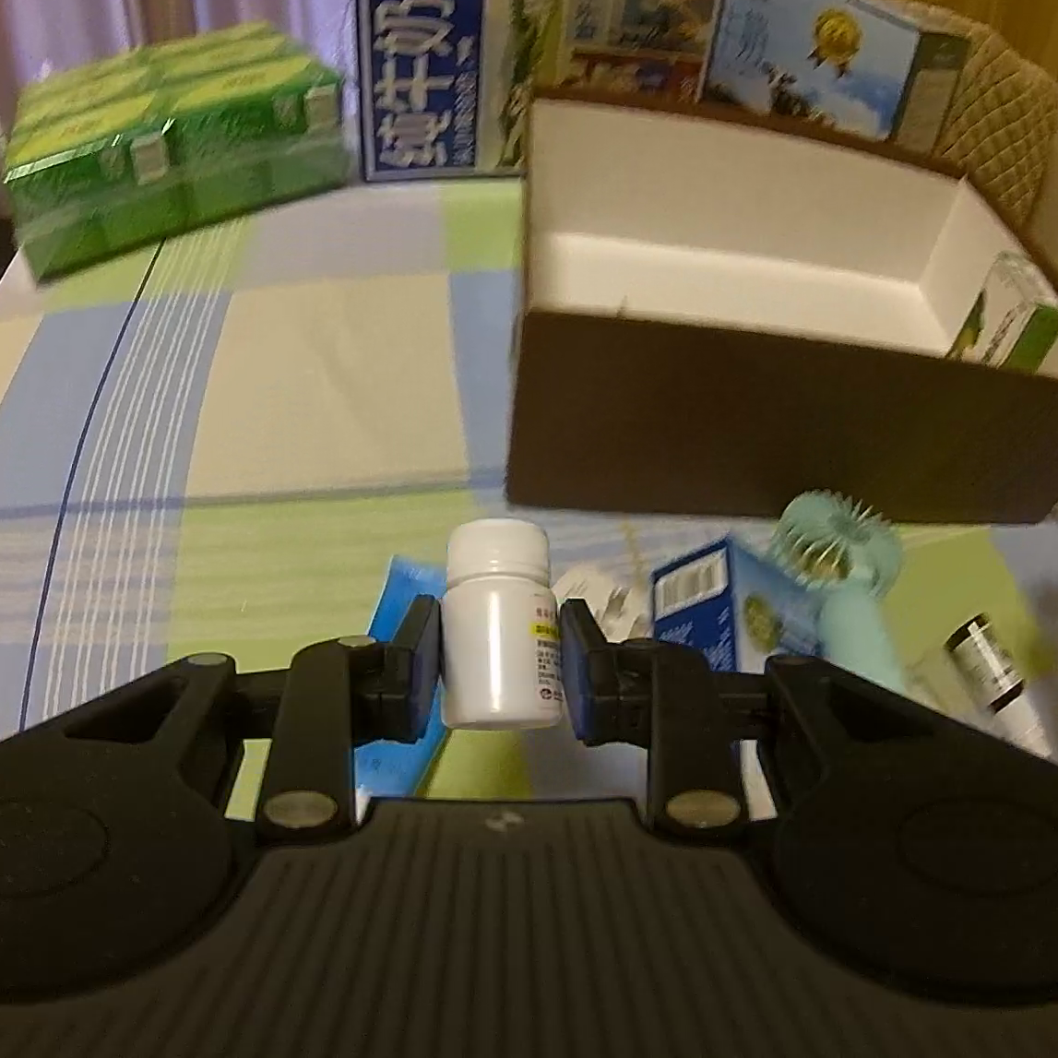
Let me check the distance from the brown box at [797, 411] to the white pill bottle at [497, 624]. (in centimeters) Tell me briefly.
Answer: Best guess: 19.0 centimeters.
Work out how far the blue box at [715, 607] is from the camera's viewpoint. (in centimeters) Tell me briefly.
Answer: 22.8 centimeters.
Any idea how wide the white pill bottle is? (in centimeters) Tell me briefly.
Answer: Close to 2.4 centimeters.
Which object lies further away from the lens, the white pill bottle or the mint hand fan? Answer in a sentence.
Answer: The farther one is the mint hand fan.
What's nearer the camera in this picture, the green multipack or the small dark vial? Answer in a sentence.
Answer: The small dark vial is nearer.
